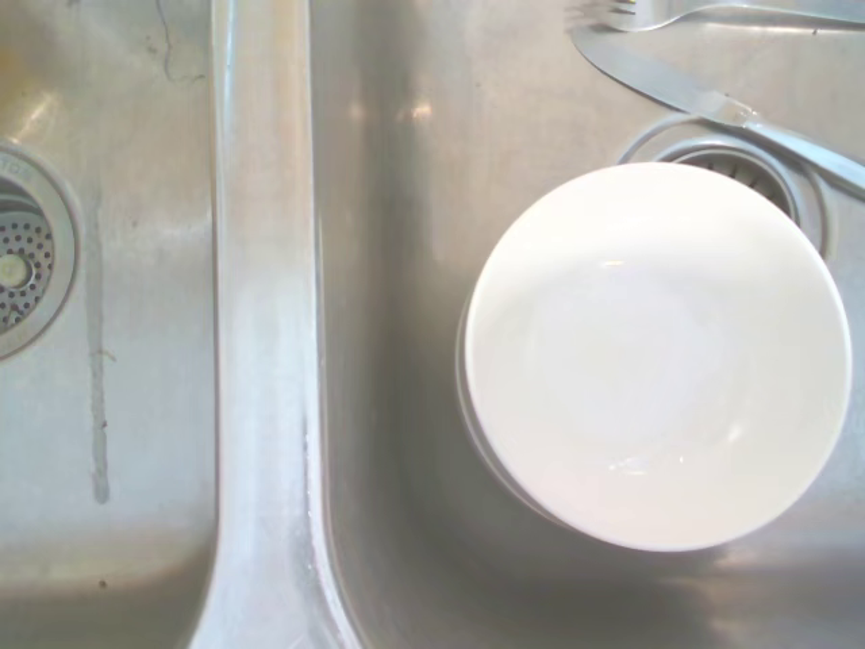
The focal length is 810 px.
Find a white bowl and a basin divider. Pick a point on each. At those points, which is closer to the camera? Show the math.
White bowl: pixel (656, 354), depth ≈ 35.5 cm
Basin divider: pixel (264, 340), depth ≈ 23.4 cm
Comparison: 23.4 < 35.5
Closer: basin divider
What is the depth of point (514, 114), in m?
0.436
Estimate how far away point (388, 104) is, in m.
0.433
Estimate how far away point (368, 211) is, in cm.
42.4
